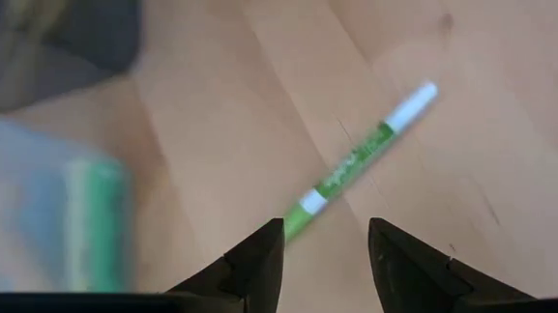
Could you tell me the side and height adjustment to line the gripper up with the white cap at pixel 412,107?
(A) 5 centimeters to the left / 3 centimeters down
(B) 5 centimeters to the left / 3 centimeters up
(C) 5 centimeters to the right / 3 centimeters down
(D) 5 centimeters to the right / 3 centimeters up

(D) 5 centimeters to the right / 3 centimeters up

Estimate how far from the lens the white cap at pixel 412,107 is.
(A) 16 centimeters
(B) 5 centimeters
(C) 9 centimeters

(A) 16 centimeters

